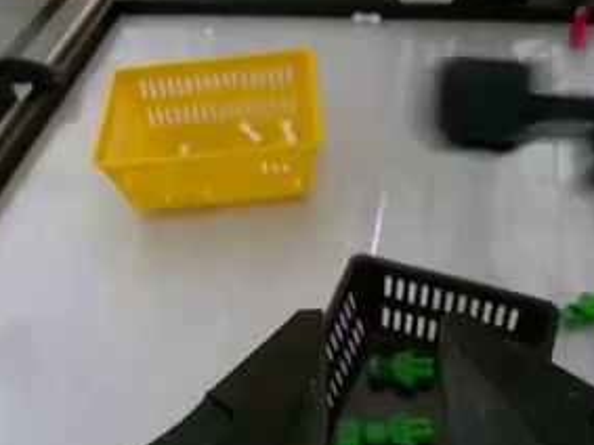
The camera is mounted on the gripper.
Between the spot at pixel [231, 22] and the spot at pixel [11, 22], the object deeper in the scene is the spot at pixel [11, 22].
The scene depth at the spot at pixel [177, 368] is 0.401 metres.
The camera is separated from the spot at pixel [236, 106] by 0.533 metres.
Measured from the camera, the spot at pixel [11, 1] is 2.455 metres away.
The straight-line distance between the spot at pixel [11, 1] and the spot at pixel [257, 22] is 2.144 metres.
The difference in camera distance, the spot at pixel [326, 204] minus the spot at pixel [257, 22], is -0.169 metres.
